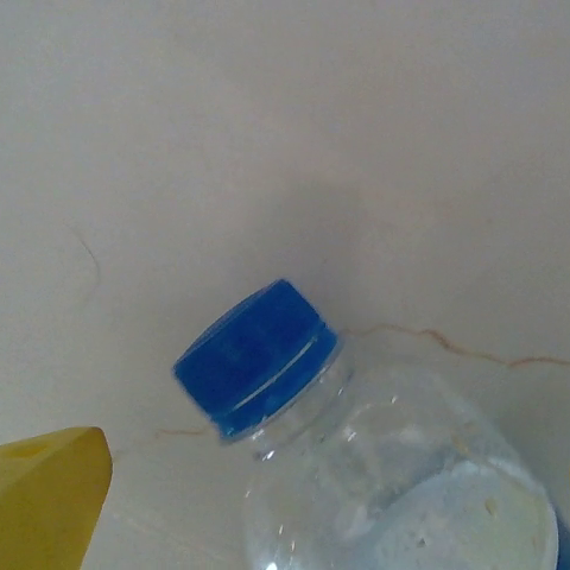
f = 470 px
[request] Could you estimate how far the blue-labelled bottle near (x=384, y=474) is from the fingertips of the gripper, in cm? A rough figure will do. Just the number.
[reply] 3
